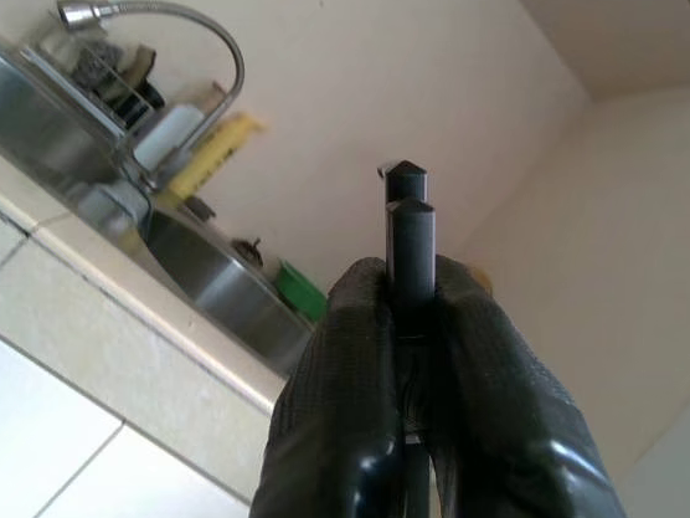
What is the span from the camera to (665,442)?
1.518 feet

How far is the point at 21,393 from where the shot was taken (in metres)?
0.37

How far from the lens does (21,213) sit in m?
0.34

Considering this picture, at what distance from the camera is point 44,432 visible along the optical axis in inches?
15.05

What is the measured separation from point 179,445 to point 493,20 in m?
0.90

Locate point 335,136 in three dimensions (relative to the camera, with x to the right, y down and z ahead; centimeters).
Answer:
(-1.7, -22.7, 91.0)

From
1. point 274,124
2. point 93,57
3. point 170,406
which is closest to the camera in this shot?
point 170,406

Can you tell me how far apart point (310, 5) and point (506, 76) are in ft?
1.31

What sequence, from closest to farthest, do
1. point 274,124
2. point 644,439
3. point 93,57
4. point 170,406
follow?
point 170,406, point 644,439, point 93,57, point 274,124

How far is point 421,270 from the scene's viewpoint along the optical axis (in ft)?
0.26

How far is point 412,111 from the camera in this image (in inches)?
36.59

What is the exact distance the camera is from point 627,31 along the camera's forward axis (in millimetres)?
812

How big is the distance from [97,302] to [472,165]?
0.78 metres

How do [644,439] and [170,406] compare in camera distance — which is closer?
[170,406]

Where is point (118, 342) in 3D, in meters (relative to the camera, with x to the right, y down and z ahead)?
(-0.169, 0.062, 0.377)

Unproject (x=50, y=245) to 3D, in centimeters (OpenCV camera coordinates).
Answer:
(-20.7, -1.0, 35.3)

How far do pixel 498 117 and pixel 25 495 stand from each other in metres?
0.92

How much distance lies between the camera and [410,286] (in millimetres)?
80

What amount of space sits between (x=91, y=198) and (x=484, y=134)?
73.5 centimetres

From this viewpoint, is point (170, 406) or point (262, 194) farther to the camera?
point (262, 194)

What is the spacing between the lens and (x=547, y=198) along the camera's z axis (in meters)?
0.88

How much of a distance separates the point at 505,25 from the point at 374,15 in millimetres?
263

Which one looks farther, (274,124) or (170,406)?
(274,124)
